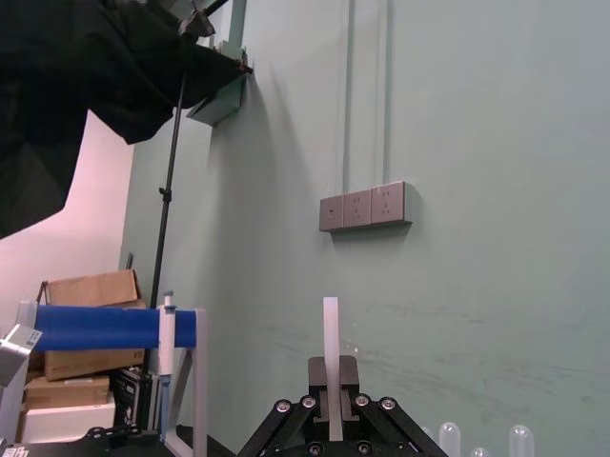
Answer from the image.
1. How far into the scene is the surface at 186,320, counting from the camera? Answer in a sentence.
The surface at 186,320 is at a depth of 27.9 inches.
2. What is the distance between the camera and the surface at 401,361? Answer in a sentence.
The surface at 401,361 lies at roughly 31.2 inches from the camera.
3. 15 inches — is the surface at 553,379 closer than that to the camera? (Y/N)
N
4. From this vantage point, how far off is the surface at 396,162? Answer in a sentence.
The range from the camera to the surface at 396,162 is 34.8 inches.
